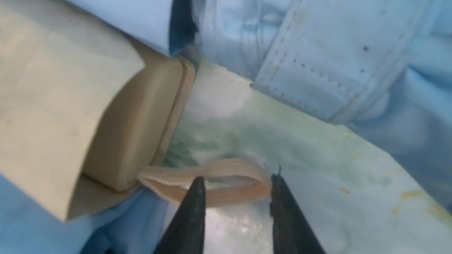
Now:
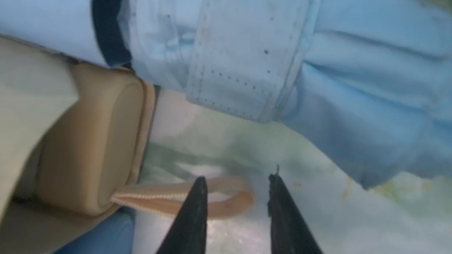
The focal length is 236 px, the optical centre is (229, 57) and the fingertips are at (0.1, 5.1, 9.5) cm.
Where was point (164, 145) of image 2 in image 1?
[207, 126]
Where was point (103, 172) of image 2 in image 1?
[137, 148]
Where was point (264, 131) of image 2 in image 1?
[317, 130]
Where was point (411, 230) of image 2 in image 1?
out of view
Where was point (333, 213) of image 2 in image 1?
[378, 227]
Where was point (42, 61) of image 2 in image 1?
[101, 25]
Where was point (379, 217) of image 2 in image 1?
[430, 242]
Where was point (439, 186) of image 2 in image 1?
out of view
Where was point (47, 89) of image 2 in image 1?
[111, 51]
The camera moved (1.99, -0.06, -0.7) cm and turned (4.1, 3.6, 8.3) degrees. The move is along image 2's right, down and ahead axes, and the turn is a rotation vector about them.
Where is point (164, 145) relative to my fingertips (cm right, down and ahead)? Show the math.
Same point in image 1: (207, 126)
Lens distortion: small
Corrected for the turn = (207, 126) rotated by (-4.1, -3.6, -8.3) degrees = (203, 149)
Parallax in x = 203 − 164 = 39 px
Pixels from centre = 203 − 229 = -26 px
Depth = (focal length × move right − pixels from centre × move ahead) ÷ parallax = (236 × 1.99 − (-26) × (-0.7)) ÷ 39 = (469.64 − 18.2) ÷ 39 = 451.44 ÷ 39 = 11.6 cm
Right of the camera ≈ -3.2 cm
Down from the camera ≈ 4.1 cm
Offset = (right, down, depth) − fingertips = (-3.2, 4.1, 11.6) − (0.1, 5.1, 9.5) = (-3.3, -1.0, 2.1) cm
Is that point where the fingertips would close? no
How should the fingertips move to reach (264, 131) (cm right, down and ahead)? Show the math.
Same point in image 1: (317, 130)
Lens distortion: small
Corrected for the turn = (317, 130) rotated by (-4.1, -3.6, -8.3) degrees = (313, 134)
Parallax in x = 313 − 264 = 49 px
Pixels from centre = 313 − 229 = 84 px
Depth = (focal length × move right − pixels from centre × move ahead) ÷ parallax = (236 × 1.99 − 84 × (-0.7)) ÷ 49 = (469.64 − (-58.8)) ÷ 49 = 528.44 ÷ 49 = 10.8 cm
Right of the camera ≈ 1.6 cm
Down from the camera ≈ 3.2 cm
Offset = (right, down, depth) − fingertips = (1.6, 3.2, 10.8) − (0.1, 5.1, 9.5) = (1.5, -1.9, 1.3) cm
Is that point where the fingertips would close? no
